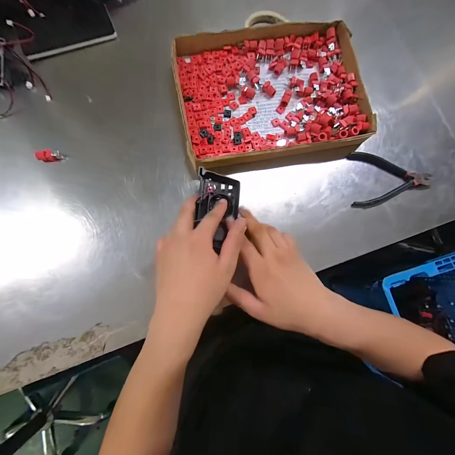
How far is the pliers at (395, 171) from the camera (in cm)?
38.2
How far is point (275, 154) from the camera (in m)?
0.364
